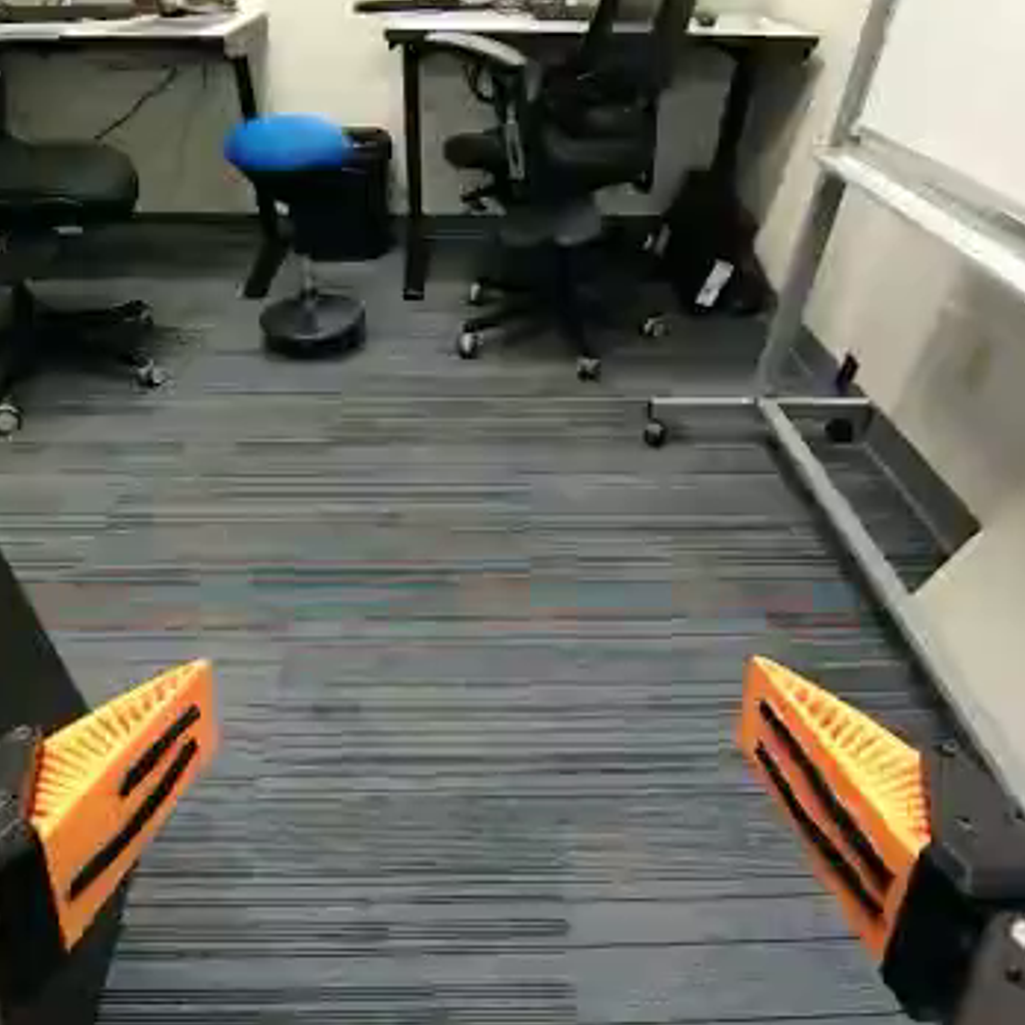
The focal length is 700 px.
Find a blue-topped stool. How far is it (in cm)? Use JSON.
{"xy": [313, 166], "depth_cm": 173.6}
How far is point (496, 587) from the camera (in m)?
1.38
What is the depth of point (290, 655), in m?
1.25
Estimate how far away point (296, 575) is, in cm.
139.8
